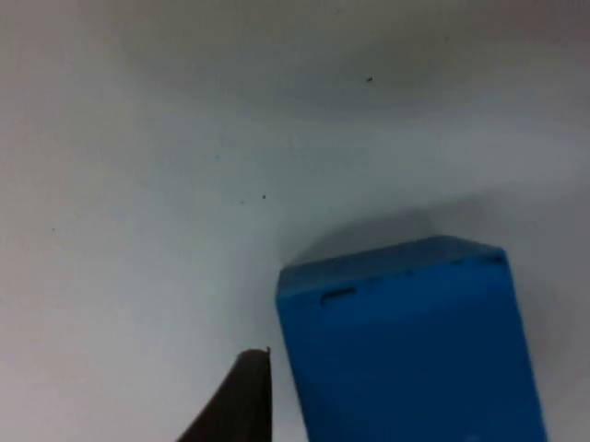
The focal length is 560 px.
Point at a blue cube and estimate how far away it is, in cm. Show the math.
Pixel: (410, 345)
Edge pixels: (293, 378), (523, 332)
Size in the image = √((523 − 293)² + (378 − 332)²) = 235 px
True size ≈ 4.9 cm
Distance from the camera = focal length × true size ÷ size in the image = 560 × 4.9 ÷ 235 = 11.7 cm
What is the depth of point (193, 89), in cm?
16.4
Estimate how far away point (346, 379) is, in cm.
11.9
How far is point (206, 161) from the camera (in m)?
0.164
